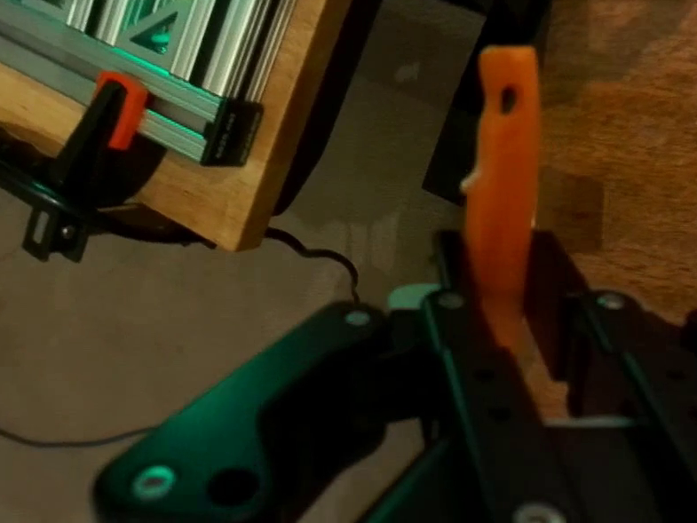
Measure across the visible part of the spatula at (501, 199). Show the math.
Physical span ≈ 1.7 cm
Opposite edges: (465, 198), (537, 201)
Span in pixels = sqrt((537 - 465)^2 + (201 - 198)^2) = 72 px
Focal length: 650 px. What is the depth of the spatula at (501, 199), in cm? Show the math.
Distance = focal length * physical span / span in pixels = 650 * 1.7 / 72 = 15.3 cm
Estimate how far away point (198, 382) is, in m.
1.320
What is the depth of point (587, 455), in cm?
8.9
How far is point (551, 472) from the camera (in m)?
0.075
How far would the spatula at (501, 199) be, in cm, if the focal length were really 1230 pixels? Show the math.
Distance = focal length * physical span / span in pixels = 1230 * 1.7 / 72 = 29.0 cm
